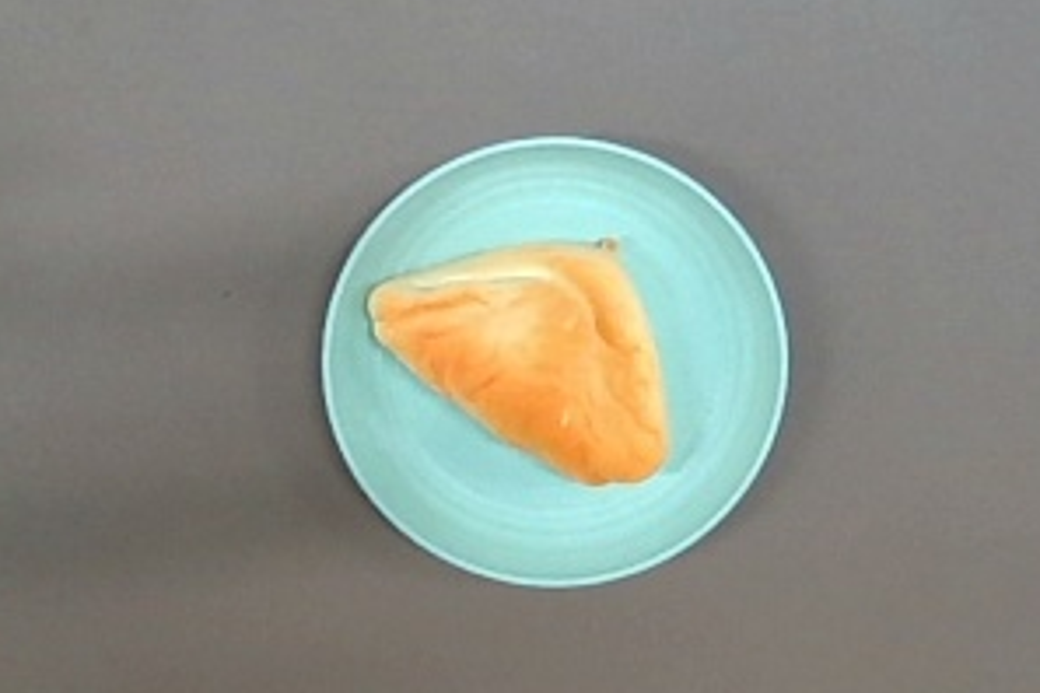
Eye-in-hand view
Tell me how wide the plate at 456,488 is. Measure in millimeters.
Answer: 200 mm
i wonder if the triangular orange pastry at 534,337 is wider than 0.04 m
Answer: Yep
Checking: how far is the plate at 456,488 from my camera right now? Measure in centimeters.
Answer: 60.4 cm
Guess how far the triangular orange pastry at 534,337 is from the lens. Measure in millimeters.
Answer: 553 mm
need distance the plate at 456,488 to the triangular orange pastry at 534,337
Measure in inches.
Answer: 3.6 in
